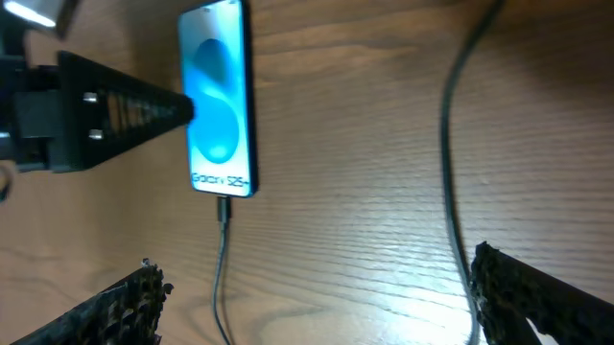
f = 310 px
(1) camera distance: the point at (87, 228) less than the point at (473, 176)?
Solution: no
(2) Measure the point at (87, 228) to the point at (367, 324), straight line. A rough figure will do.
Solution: about 39 cm
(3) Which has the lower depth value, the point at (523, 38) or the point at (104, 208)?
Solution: the point at (523, 38)
